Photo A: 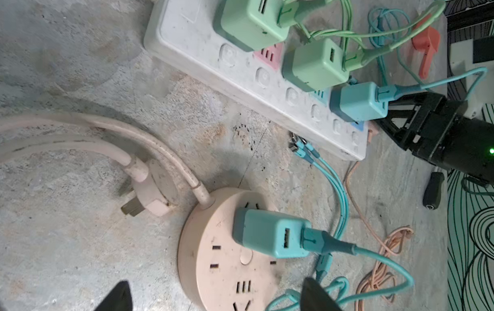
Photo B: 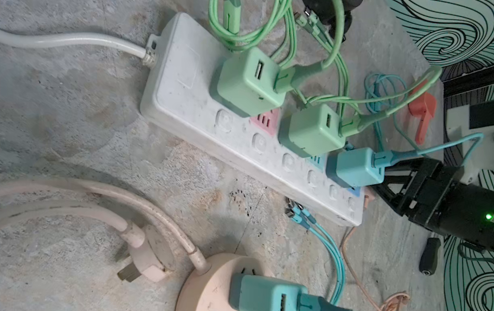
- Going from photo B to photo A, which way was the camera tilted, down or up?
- down
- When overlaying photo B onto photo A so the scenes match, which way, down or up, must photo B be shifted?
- up
